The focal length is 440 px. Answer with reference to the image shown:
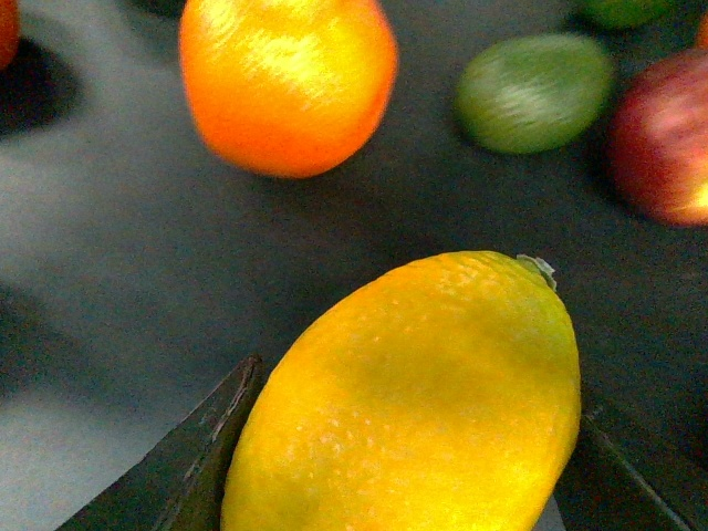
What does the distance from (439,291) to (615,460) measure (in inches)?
1.49

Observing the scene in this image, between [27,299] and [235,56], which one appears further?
[27,299]

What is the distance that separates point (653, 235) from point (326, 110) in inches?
6.63

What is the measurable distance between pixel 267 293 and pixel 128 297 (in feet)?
0.204

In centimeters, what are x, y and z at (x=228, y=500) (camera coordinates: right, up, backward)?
(-2.1, -3.8, -7.2)

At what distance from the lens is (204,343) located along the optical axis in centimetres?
19.3

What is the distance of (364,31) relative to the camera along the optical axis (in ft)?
0.501

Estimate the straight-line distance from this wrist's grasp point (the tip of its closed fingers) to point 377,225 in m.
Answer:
0.120

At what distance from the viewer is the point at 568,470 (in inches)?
3.10

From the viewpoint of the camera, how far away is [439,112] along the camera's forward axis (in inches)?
8.97

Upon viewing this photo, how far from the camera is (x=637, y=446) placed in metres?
0.069

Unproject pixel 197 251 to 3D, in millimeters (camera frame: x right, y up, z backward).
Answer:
(-73, 9, -205)

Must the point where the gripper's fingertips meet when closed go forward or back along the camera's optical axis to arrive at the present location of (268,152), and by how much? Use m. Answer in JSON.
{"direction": "forward", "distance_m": 0.064}

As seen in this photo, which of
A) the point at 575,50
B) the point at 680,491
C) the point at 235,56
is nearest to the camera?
the point at 680,491

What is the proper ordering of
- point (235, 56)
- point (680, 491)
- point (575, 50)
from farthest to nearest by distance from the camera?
1. point (575, 50)
2. point (235, 56)
3. point (680, 491)

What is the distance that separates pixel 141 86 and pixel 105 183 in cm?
5.8

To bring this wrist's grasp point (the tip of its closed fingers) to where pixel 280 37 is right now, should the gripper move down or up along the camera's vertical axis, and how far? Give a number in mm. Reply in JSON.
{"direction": "up", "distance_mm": 99}

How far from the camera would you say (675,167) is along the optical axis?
0.568 ft

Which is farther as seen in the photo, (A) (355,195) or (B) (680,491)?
(A) (355,195)

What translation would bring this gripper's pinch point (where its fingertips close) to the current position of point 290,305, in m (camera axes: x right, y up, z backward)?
(-0.037, 0.007, -0.099)

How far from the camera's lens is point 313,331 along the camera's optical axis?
8.2 centimetres

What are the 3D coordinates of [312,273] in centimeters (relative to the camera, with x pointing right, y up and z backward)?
(-1.9, -0.1, -20.4)

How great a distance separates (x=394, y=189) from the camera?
0.216 meters

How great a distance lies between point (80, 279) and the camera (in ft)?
0.656

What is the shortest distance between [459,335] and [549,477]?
0.086 feet

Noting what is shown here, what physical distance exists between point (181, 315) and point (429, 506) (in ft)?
0.526

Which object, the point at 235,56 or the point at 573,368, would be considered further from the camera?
the point at 235,56
